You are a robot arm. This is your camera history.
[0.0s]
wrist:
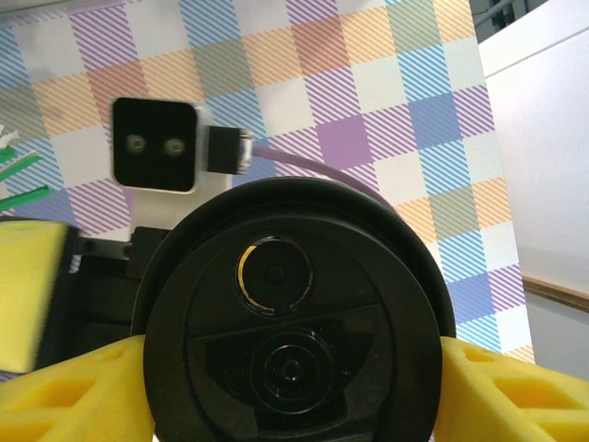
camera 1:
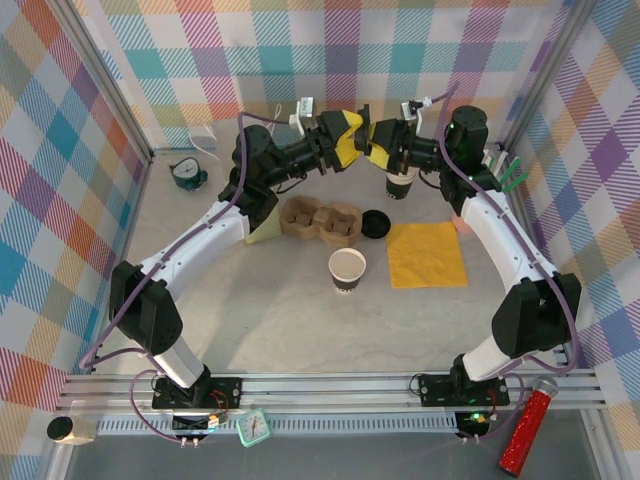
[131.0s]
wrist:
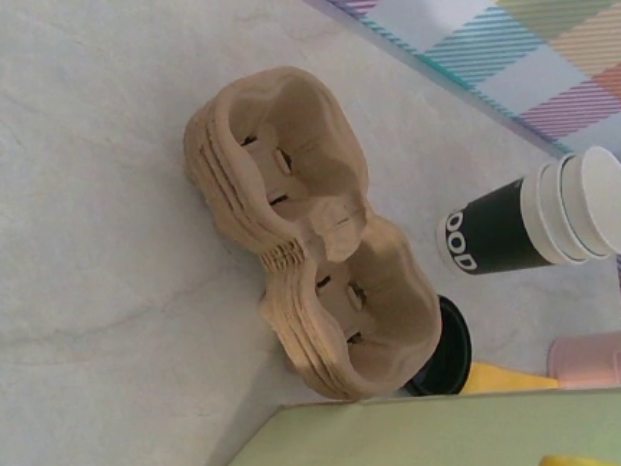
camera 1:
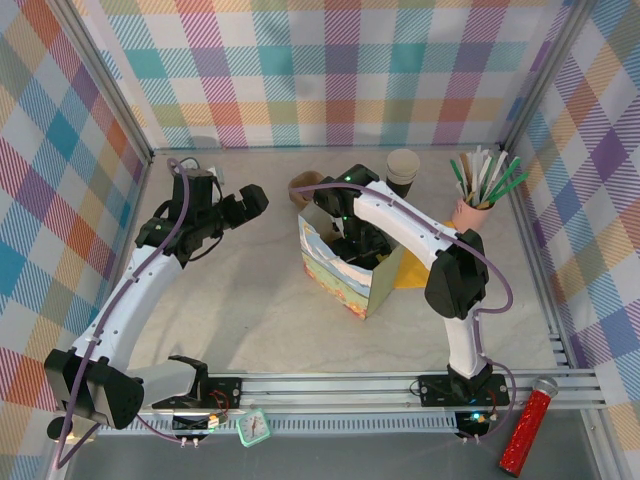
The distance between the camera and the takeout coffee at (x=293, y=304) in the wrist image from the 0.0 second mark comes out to 82 millimetres.
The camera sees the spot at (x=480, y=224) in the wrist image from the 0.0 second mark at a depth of 703 millimetres.
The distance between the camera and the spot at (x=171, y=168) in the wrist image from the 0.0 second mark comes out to 170 millimetres.
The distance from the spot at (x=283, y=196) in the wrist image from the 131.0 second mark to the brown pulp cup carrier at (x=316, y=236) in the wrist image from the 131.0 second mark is 55 millimetres.
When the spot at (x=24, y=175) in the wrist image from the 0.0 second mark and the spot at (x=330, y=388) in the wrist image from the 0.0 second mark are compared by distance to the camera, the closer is the spot at (x=330, y=388) in the wrist image from the 0.0 second mark.
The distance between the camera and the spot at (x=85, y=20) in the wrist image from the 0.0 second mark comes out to 584 millimetres.
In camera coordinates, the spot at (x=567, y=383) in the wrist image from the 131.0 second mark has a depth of 603 millimetres.
